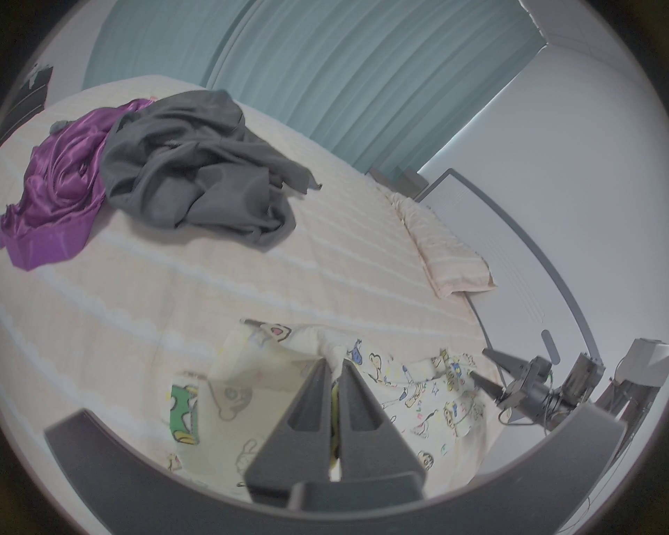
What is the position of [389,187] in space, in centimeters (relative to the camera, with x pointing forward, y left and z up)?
(131.8, -43.7, 63.0)

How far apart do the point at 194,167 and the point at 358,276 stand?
315 millimetres

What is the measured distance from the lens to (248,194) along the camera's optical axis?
198mm

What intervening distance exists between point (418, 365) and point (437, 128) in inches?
67.27

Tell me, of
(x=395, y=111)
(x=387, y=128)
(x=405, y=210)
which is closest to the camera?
(x=405, y=210)

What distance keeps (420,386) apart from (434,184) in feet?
4.62

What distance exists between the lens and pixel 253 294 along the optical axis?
199mm

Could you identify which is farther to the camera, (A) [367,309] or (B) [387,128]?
(B) [387,128]

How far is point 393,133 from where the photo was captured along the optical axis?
1178mm

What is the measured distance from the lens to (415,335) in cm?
34.6

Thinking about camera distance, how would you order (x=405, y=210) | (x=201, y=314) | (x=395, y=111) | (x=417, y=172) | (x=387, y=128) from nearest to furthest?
1. (x=201, y=314)
2. (x=405, y=210)
3. (x=395, y=111)
4. (x=387, y=128)
5. (x=417, y=172)

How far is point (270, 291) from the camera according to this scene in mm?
215

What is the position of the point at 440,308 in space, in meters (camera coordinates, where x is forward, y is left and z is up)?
(0.519, -0.341, -0.131)

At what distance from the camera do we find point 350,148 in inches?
49.26

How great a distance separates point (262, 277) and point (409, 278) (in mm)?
411

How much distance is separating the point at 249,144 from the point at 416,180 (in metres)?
1.45

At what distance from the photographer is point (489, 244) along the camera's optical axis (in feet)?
2.49

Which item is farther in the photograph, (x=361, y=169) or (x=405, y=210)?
(x=361, y=169)

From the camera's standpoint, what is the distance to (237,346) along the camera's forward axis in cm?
14.1

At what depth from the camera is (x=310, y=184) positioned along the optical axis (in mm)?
464

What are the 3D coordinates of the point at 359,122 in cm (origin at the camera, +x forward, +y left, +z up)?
(108.5, -18.8, 106.1)

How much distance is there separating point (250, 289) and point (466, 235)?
1.12 meters

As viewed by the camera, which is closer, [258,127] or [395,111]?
[258,127]
